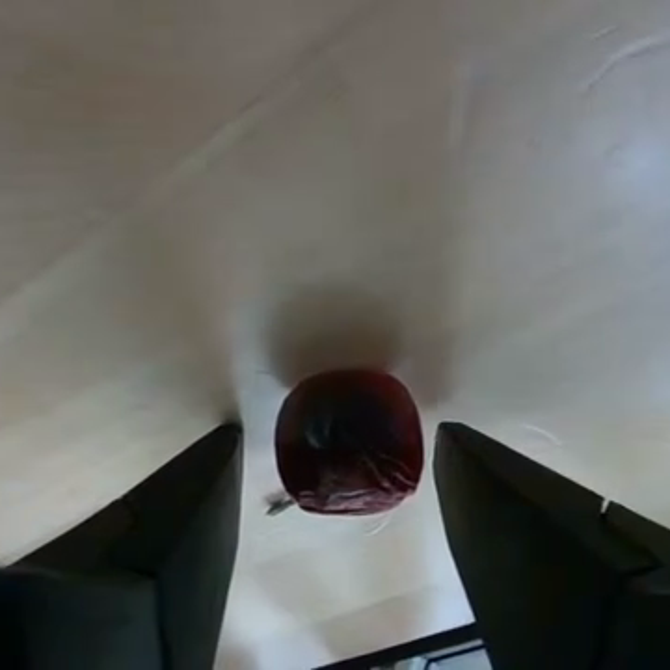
Operator: From where the fingers are now, what move reaches the dark red berry located at (347, 442)? Give all three directions.
Robot: 2 millimeters to the right / 11 millimeters up / 18 millimeters back.
